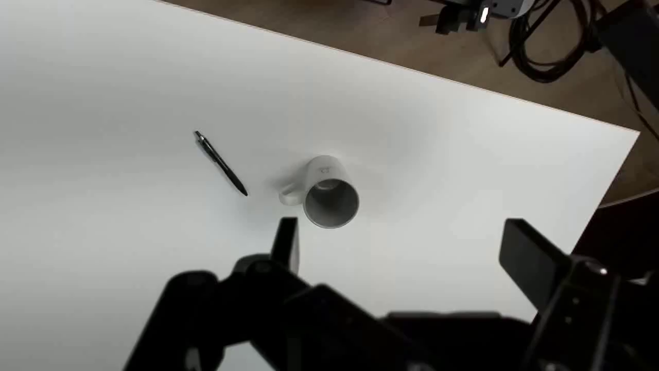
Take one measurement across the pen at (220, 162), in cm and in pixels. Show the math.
Actual size ~ 13.9 cm
Endpoints: (194, 132), (247, 194)
Size in the image = sqrt((247 - 194)**2 + (194 - 132)**2) = 82 px
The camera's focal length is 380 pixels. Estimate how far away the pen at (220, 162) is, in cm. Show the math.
Distance = focal length * actual size / size in the image = 380 * 13.9 / 82 = 64.4 cm
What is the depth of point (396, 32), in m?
1.418
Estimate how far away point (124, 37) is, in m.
0.565
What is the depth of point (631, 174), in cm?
175.7
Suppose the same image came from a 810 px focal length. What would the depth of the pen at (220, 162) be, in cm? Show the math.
Distance = focal length * actual size / size in the image = 810 * 13.9 / 82 = 137.3 cm
